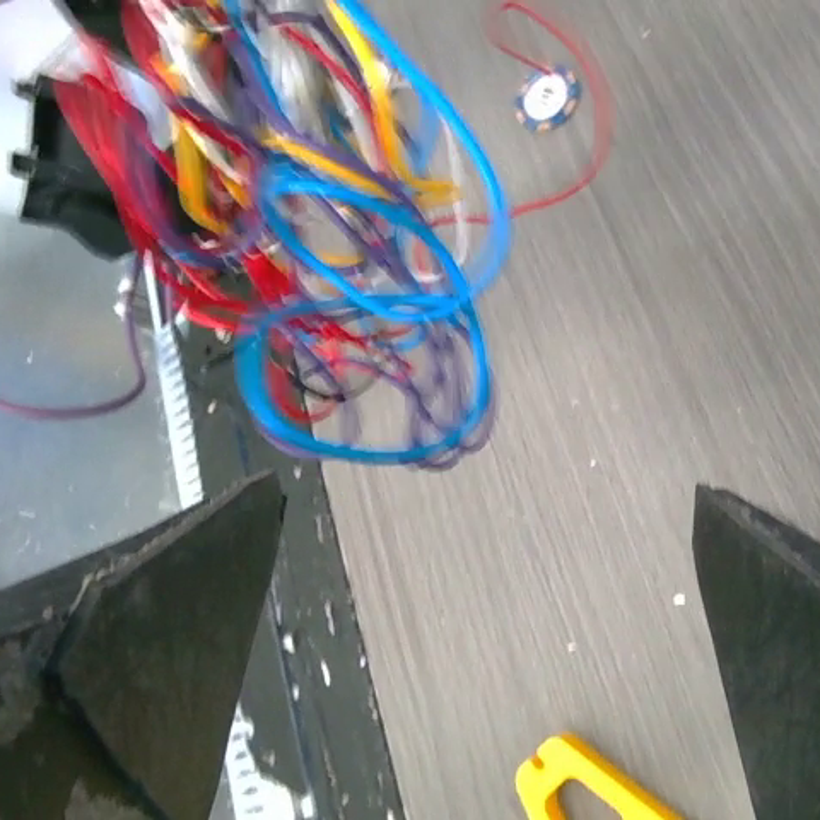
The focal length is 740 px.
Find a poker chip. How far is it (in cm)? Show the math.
Position in the image: (545, 101)
Opposite edges: (523, 123), (573, 74)
Span in the image = √((573 − 523)² + (123 − 74)²) = 70 px
Actual span ≈ 3.9 cm
Distance from the camera = focal length × actual span ÷ span in the image = 740 × 3.9 ÷ 70 = 41.2 cm
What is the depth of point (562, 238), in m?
0.416
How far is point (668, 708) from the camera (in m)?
0.350
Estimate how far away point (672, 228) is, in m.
0.386
